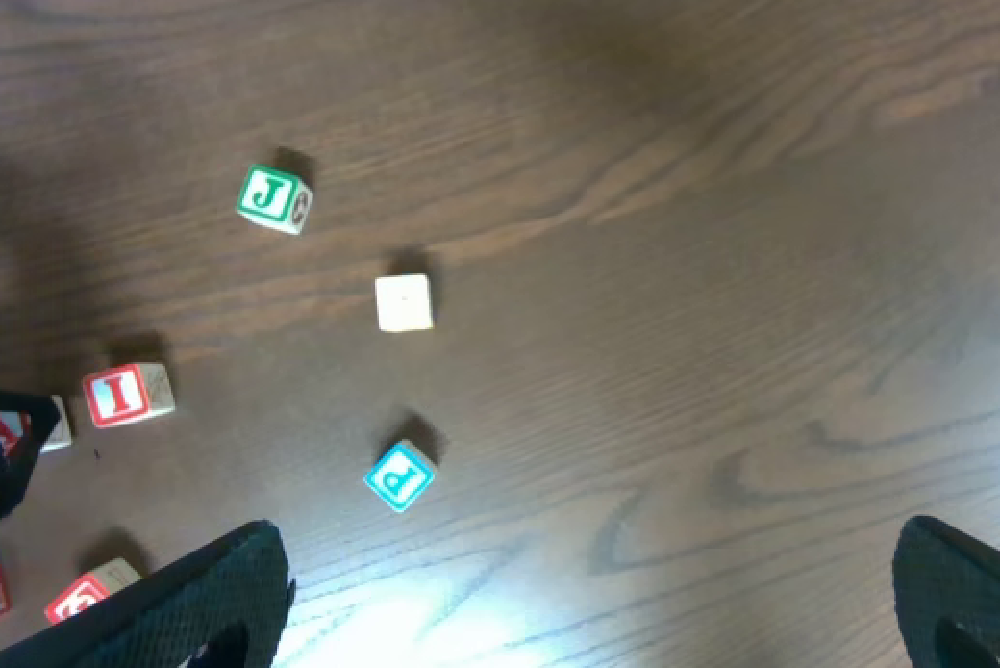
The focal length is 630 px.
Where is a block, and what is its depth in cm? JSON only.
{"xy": [275, 197], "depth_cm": 36.8}
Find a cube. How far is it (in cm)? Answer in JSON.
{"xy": [400, 476], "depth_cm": 36.8}
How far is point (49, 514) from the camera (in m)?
0.368
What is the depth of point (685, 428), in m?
0.426
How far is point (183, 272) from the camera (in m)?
0.387
